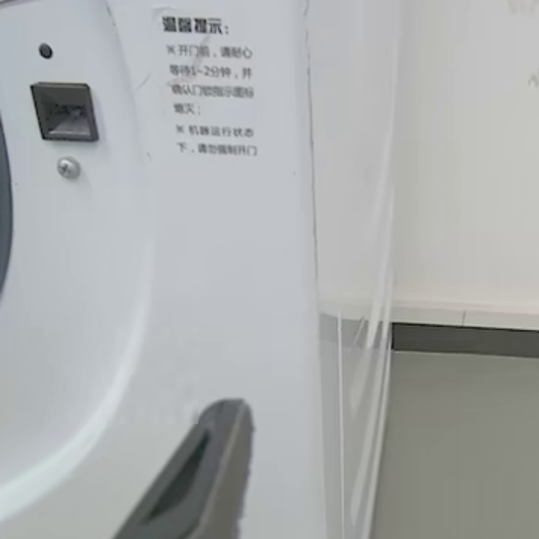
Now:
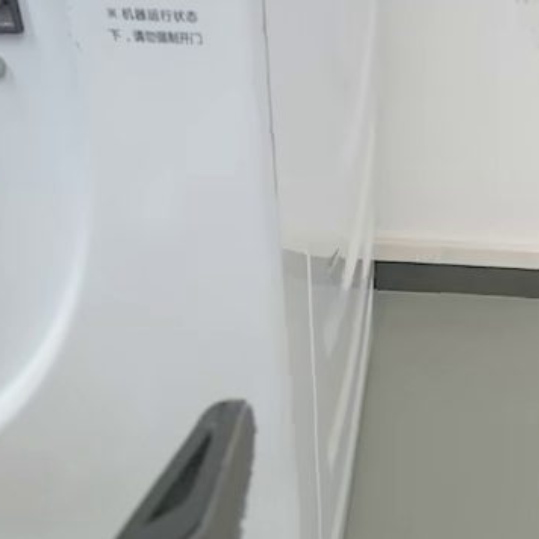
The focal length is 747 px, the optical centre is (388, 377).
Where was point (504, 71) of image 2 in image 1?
[516, 147]
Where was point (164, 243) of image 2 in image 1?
[214, 320]
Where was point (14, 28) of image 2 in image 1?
[90, 136]
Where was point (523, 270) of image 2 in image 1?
[535, 332]
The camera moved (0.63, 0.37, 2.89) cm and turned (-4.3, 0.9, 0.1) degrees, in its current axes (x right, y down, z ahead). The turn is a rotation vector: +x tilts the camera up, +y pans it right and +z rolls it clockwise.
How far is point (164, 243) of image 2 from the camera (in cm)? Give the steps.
Same point in image 1: (214, 320)
Lens distortion: small
Corrected for the turn = (214, 320) rotated by (4.3, -0.9, -0.1) degrees = (200, 263)
Parallax in x = 200 − 164 = 36 px
Pixels from centre = 200 − 388 = -188 px
Depth = (focal length × move right − pixels from centre × move ahead) ÷ parallax = (747 × 0.63 − (-188) × 2.89) ÷ 36 = (470.61 − (-543.32)) ÷ 36 = 1013.93 ÷ 36 = 28.2 cm
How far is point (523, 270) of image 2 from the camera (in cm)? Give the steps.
Same point in image 1: (535, 332)
Lens distortion: small
Corrected for the turn = (535, 332) rotated by (4.3, -0.9, -0.1) degrees = (524, 275)
Parallax in y = 275 − 270 = 5 px, too small to triangulate
Estimated depth ≈ 96.9 cm
